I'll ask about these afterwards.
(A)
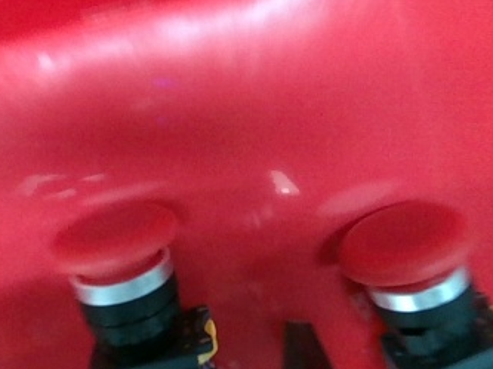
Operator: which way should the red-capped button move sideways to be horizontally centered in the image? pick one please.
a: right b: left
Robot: b
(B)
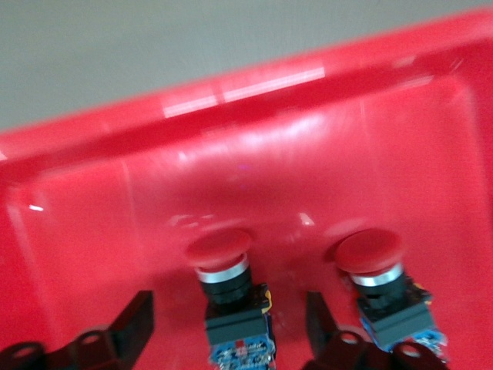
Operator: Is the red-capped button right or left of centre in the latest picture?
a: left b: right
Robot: b
